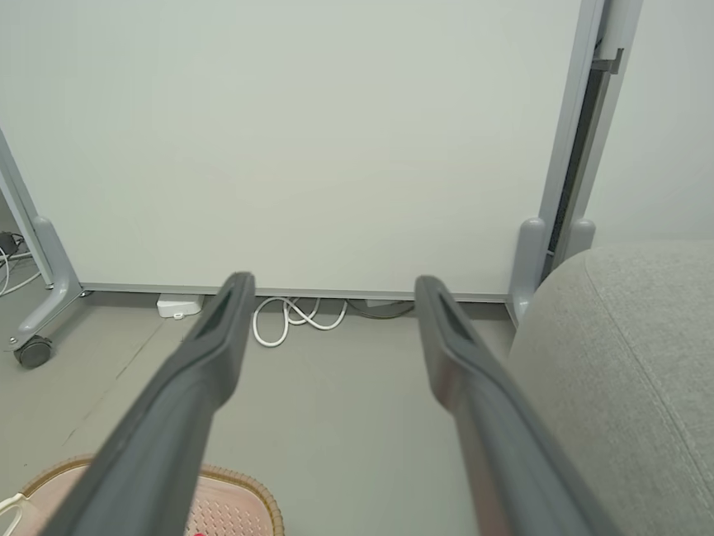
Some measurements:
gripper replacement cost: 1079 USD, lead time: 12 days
Operator: How much distance separates the camera from the spot at (362, 192)? Report lengths in inches. Tell me briefly.
Robot: 27.3 in, roughly.
Operator: Can you measure the basket at (227, 500) to the spot at (352, 227)? Report lengths in inches. Tell me briefly.
Robot: About 18.4 in apart.
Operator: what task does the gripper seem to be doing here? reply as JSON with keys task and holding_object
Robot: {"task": "unclear, the open gripper may be moving near a pink basket", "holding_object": false}
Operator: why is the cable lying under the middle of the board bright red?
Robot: It isn't red, the looped cable there is white.
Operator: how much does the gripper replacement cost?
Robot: 1079 USD
Operator: Is it the spot at (258, 383) or the basket at (227, 500) that's farther from the camera? Answer in a sentence.
Robot: It's the spot at (258, 383).
Operator: What's the range from the camera to the spot at (267, 138)? Report lengths in inches. Tell me briefly.
Robot: 25.8 in, roughly.
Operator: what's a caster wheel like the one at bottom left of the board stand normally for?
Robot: It lets the stand be rolled around on the floor.
